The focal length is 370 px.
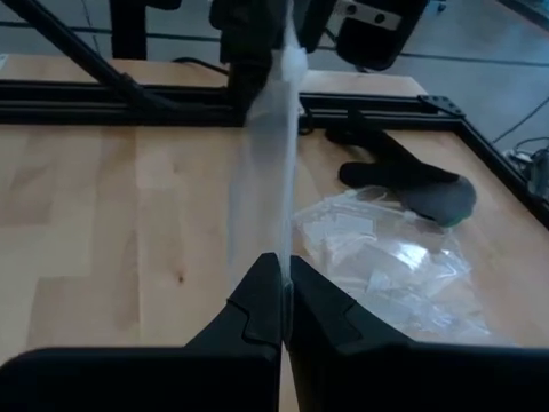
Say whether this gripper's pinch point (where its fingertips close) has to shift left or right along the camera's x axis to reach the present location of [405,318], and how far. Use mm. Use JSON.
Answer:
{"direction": "right", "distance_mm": 123}

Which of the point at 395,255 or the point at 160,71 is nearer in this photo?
the point at 395,255

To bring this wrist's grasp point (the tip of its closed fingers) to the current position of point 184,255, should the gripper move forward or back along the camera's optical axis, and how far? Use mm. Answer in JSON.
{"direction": "forward", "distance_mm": 247}

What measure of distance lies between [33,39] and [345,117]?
2244mm

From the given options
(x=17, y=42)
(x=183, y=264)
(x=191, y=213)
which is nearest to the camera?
(x=183, y=264)

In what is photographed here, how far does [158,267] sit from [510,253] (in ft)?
1.342

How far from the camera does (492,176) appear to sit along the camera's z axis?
579 millimetres

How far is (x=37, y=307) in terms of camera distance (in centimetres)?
28.8

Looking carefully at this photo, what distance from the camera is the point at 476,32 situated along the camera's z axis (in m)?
3.700

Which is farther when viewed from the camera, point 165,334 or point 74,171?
point 74,171

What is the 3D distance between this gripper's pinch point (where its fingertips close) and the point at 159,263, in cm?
26.1

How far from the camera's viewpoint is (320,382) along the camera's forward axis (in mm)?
67

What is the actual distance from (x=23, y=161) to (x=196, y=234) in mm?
215

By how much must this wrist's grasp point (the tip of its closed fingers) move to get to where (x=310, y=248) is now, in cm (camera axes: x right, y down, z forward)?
(3.7, 2.6, 29.0)

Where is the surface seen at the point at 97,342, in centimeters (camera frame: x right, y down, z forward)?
(-14.0, 10.8, 28.1)

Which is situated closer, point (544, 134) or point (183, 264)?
point (183, 264)

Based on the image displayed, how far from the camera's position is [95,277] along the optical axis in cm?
31.9

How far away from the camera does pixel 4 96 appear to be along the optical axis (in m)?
0.450

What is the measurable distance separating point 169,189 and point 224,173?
72 mm

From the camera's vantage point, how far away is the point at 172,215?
38.8 cm

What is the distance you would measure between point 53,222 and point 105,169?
0.294 feet

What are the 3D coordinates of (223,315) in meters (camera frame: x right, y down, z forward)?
(-0.010, 0.020, 0.069)

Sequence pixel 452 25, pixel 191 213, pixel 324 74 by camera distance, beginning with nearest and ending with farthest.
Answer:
pixel 191 213 → pixel 324 74 → pixel 452 25

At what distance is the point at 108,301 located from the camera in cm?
30.7

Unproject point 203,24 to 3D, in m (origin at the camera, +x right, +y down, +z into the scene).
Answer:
(-0.531, -1.338, 2.708)

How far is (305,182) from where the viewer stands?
18.71 inches

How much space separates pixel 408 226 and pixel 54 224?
0.390 metres
